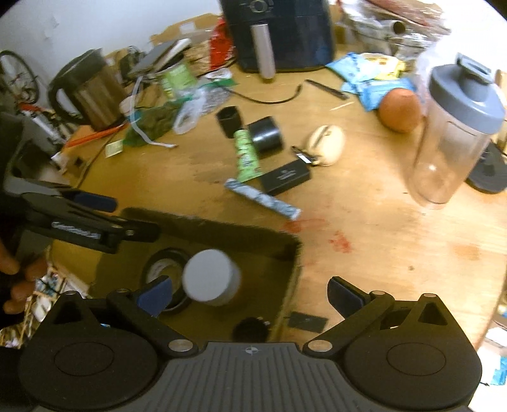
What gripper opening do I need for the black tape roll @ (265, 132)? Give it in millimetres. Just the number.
42

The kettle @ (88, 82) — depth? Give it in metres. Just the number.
0.426

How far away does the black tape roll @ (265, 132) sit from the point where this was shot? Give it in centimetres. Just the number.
31.4

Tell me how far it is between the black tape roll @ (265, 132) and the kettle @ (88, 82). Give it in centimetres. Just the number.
53.5

